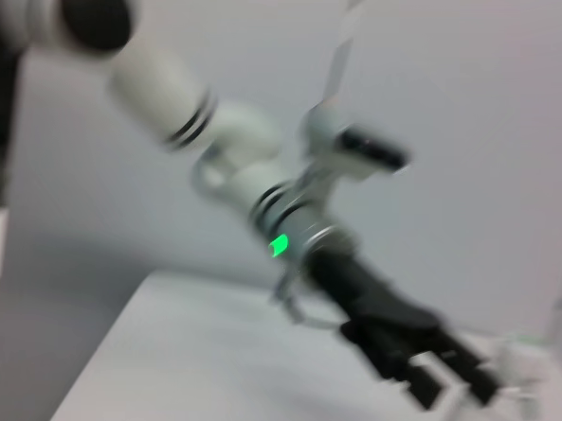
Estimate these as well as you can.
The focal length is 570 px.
[INFO] the surface at (239, 331) to the surface at (407, 192) dist (cm): 30.7
[INFO] depth to the surface at (245, 350) (cm): 62.9
[INFO] depth to the surface at (61, 412) (cm): 47.4
[INFO] the surface at (322, 248) observed depth (cm): 46.6
[INFO] camera range to the surface at (407, 192) (cm): 79.5
[INFO] sensor-to-surface at (471, 78) distance (cm): 74.8
[INFO] d(the surface at (61, 412), the surface at (192, 26)) (cm): 49.6
